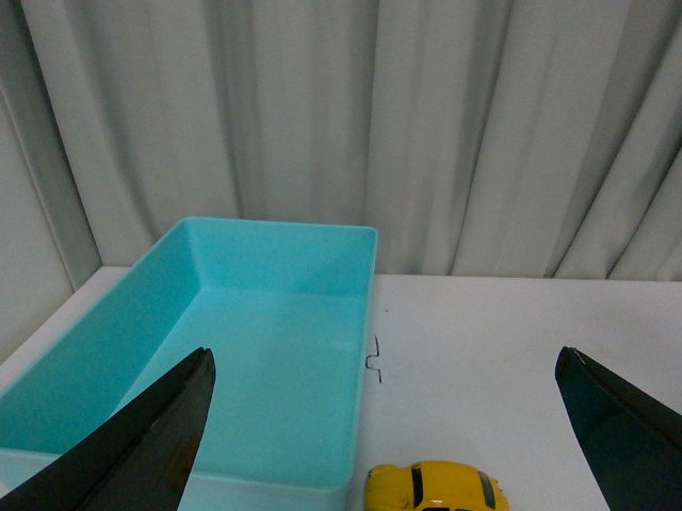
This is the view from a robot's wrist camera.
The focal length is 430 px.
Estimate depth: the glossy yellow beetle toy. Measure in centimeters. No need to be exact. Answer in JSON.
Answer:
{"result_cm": 30}
